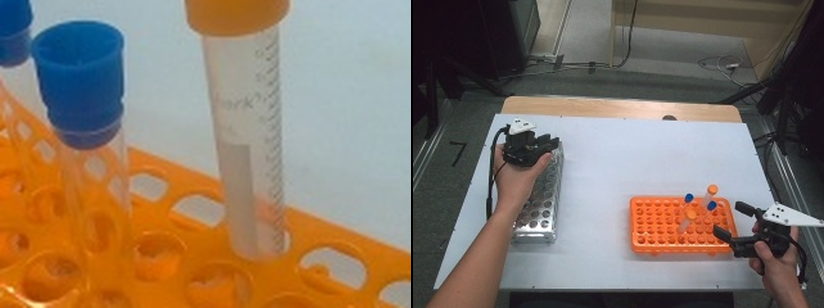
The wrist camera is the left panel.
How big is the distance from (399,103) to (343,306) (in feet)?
0.55

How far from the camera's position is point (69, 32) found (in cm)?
10.4

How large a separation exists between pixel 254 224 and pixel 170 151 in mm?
129

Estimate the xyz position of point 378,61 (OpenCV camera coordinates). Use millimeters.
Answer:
(89, -47, 326)

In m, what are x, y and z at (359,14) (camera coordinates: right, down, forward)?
(0.089, -0.081, 0.368)

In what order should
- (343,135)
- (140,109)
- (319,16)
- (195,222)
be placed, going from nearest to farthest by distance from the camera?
(195,222)
(343,135)
(140,109)
(319,16)

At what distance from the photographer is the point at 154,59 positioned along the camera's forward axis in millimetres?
350

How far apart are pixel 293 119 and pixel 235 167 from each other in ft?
0.50

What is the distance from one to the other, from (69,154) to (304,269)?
81 mm

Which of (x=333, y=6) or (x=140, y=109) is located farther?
(x=333, y=6)

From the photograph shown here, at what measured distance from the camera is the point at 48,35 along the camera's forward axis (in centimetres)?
10.2

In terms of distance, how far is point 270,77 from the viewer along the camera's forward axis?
0.430 feet

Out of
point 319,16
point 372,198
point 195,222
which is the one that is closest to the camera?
point 195,222

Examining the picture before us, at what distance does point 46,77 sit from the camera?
9.8 cm

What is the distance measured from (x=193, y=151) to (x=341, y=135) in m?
0.07

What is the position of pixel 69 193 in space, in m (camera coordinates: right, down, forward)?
(-0.030, 0.009, 0.122)

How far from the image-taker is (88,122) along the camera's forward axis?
0.10 m

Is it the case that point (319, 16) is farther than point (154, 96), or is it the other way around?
point (319, 16)

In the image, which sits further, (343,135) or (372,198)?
(343,135)

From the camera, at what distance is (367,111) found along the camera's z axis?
0.963 feet

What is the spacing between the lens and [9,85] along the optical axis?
148 mm

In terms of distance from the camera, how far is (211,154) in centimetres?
27.8

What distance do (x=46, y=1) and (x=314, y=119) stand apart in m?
0.24
